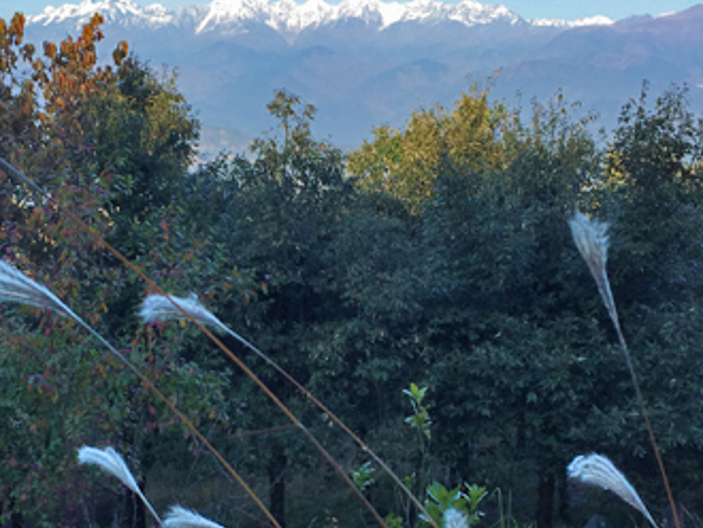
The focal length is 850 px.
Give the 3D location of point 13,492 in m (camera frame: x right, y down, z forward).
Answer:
(-3.08, 2.07, 7.27)

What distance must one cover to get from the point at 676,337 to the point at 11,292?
14.5 metres

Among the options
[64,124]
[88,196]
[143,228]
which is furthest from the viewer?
[64,124]

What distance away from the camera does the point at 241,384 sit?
15.5 metres

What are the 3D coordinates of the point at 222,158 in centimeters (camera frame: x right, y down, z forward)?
(-283, -225, 1859)

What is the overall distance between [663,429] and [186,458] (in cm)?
805

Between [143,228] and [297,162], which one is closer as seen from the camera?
[143,228]

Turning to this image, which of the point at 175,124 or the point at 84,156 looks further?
the point at 175,124

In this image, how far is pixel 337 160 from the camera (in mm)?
17329

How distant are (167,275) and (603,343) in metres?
9.60

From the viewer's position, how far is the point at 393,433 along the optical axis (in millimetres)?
13912

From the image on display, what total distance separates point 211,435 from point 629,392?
7571 millimetres

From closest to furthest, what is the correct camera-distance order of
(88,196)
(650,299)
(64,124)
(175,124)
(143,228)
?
1. (88,196)
2. (143,228)
3. (64,124)
4. (650,299)
5. (175,124)

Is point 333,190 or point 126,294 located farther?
point 333,190

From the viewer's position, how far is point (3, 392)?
7675 mm

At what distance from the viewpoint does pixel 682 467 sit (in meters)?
15.9

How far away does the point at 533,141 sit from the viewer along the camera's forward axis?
62.9 ft

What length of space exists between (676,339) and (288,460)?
6.85 m

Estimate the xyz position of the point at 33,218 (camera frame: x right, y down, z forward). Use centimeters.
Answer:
(-320, -46, 834)

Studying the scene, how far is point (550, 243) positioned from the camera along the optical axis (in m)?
15.7

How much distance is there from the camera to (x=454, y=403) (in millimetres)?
15008

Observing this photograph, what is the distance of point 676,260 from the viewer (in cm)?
1604

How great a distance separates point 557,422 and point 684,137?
5866 millimetres
